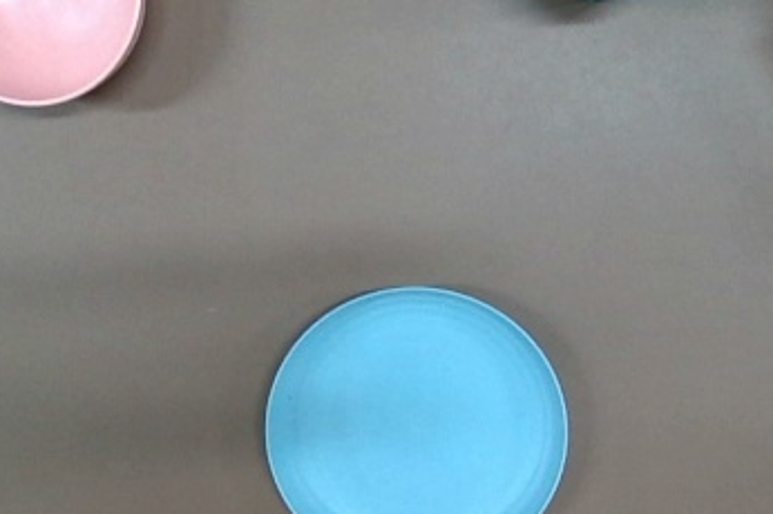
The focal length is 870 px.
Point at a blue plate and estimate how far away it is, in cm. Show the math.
Position in the image: (418, 430)
Edges: (264, 431), (568, 431)
Size in pixels = 568 - 264 = 304 px
Physical size ≈ 20.5 cm
Distance from the camera = focal length · physical size / size in pixels = 870 · 20.5 / 304 = 58.7 cm
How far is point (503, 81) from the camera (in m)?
0.55
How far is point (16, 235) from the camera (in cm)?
57.6
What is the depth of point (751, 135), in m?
0.55
